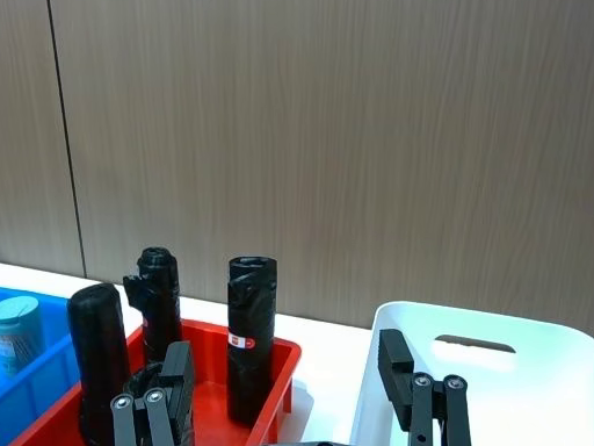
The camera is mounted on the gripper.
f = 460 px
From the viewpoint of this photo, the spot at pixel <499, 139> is 51.2 cm away.
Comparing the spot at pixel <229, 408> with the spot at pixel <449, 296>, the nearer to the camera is the spot at pixel <229, 408>.
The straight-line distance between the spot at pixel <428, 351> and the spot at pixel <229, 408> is 20.9 cm.
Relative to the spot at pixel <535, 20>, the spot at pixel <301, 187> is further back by 12.4 cm.
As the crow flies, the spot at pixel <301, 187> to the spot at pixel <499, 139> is 23.7 cm.
